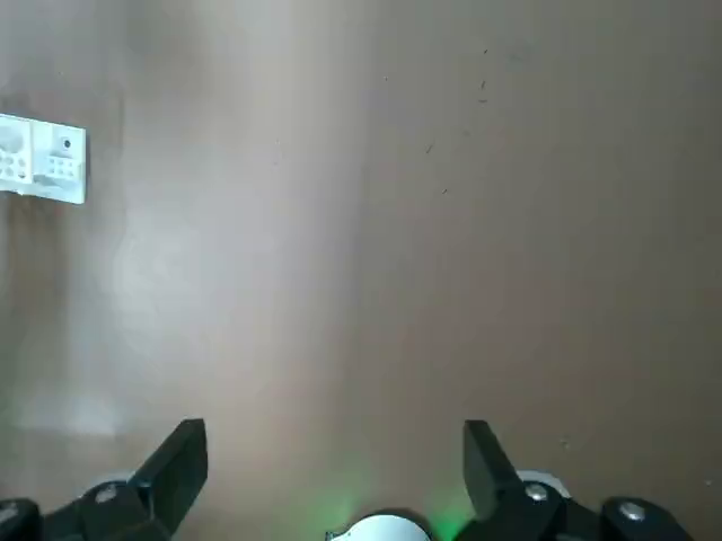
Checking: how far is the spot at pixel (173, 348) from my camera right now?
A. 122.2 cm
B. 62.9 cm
B.
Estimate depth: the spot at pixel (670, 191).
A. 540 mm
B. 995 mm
A.
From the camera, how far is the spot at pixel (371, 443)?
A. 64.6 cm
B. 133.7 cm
A.
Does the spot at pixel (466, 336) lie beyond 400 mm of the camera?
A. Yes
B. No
A.
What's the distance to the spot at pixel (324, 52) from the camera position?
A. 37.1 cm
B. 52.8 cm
B.
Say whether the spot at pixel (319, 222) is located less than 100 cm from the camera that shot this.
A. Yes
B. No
A.
